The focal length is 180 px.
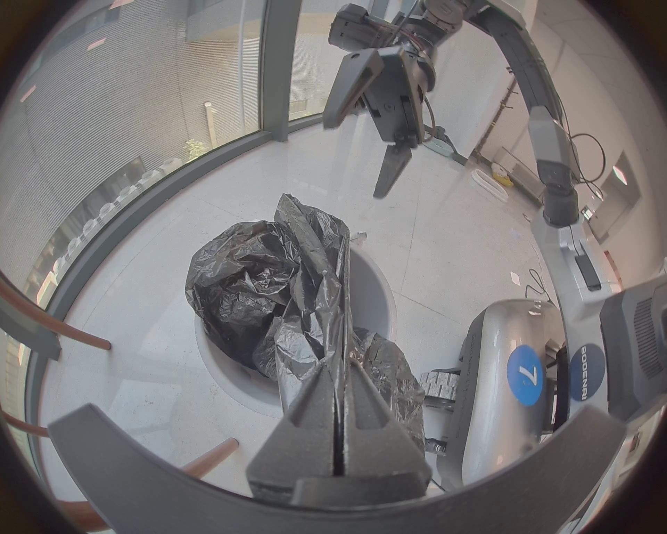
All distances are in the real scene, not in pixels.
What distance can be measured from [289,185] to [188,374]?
2.324 feet

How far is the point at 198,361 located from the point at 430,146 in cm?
227.4

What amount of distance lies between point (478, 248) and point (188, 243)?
1159 mm

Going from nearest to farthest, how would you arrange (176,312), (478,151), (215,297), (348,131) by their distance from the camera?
(215,297)
(176,312)
(348,131)
(478,151)

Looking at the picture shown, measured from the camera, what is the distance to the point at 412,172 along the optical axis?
3.274 feet

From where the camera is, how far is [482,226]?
0.84 meters

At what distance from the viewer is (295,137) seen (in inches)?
39.74

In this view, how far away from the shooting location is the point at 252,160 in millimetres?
775

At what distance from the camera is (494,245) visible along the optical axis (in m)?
0.76

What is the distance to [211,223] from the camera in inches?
20.63

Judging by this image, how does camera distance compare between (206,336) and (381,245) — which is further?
(381,245)

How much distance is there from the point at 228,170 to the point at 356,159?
686mm

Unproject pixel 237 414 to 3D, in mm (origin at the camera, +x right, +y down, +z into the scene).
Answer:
(-196, 300, 277)

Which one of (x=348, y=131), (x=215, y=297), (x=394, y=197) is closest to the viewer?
(x=215, y=297)

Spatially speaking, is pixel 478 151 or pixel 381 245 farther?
pixel 478 151

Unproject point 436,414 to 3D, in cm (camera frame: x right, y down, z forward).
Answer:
(24.4, 34.9, 31.7)

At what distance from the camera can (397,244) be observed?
60.4 centimetres

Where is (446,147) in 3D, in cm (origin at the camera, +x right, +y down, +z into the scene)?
(126.8, -132.7, 158.0)

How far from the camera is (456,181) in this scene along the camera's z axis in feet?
3.73

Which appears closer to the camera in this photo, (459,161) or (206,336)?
(206,336)

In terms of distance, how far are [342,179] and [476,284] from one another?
725 millimetres

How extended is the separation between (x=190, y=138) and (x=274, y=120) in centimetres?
48.4

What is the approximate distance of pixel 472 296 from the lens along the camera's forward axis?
1.784ft
